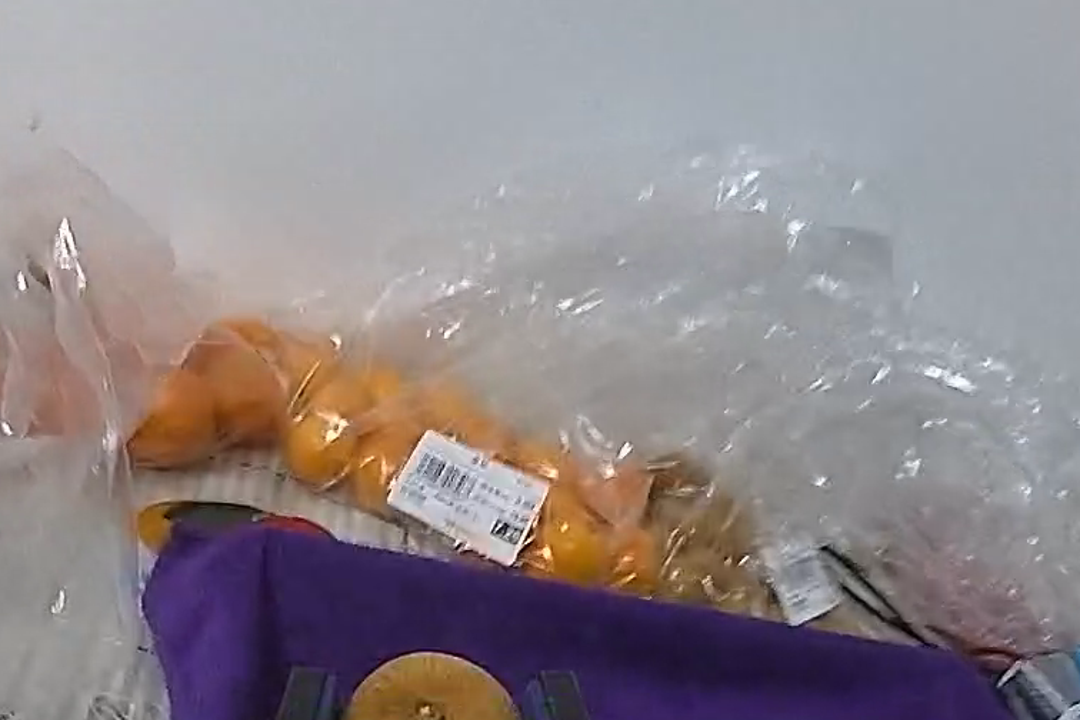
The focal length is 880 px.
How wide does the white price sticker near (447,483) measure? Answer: The breadth of the white price sticker near (447,483) is about 1.5 inches.
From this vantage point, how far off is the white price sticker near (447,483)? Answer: Seen from the camera, the white price sticker near (447,483) lies at a depth of 14.0 inches.
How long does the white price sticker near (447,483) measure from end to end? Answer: Measured end to end, the white price sticker near (447,483) is approximately 2.3 inches.
